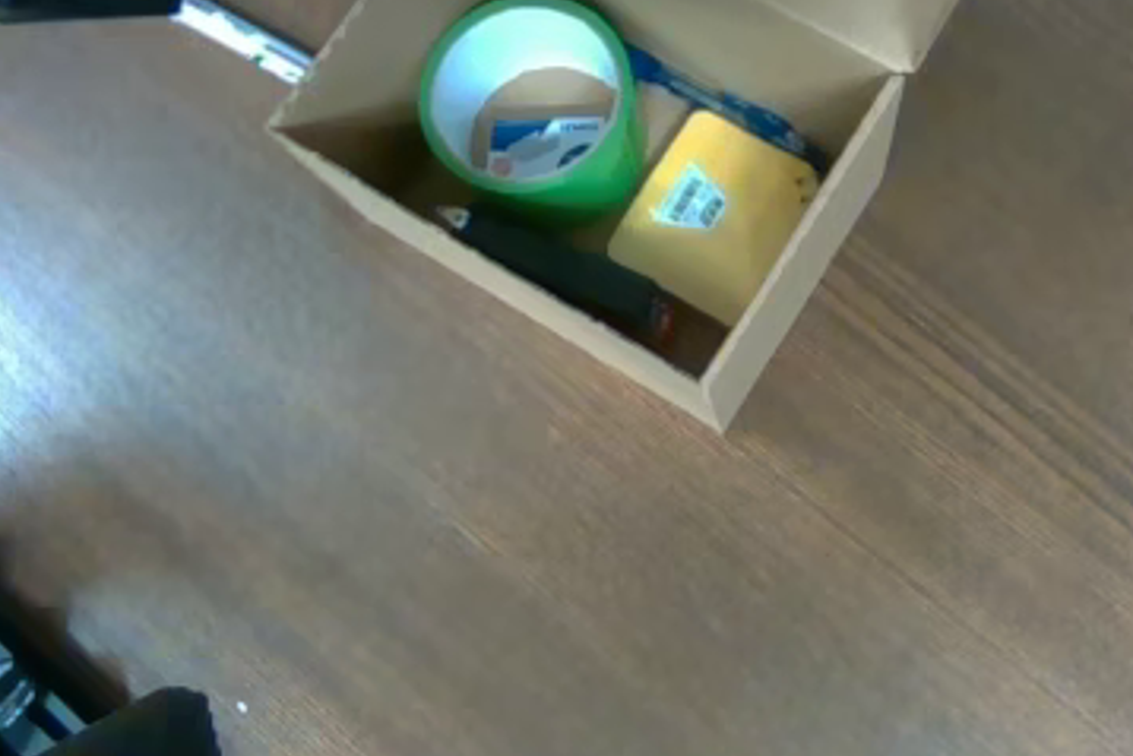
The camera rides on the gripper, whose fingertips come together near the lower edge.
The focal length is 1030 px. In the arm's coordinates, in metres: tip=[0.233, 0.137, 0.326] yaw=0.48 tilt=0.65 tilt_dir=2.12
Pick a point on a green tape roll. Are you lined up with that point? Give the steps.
Green tape roll: pixel (530, 33)
Going straight down, the gripper lands at: (761, 625)
Gap right in the image ≈ -0.098 m
Gap up in the image ≈ 0.249 m
Image right, in the arm's axes = (cos(yaw), sin(yaw)) = (cos(0.48), sin(0.48)) = (0.887, 0.462)
Image up, in the arm's axes = (-sin(yaw), cos(yaw)) = (-0.462, 0.887)
Move = gap right × image right + gap up × image up = -0.098 × (0.887, 0.462) + 0.249 × (-0.462, 0.887) = (-0.202, 0.176) m
Goal = tip + move = (0.233, 0.137) + (-0.202, 0.176) = (0.031, 0.313) m
Distance to move = √((-0.202)² + 0.176²) = 0.268 m
Lined up (within 0.02 m)? 0.268 ≥ 0.02, so no
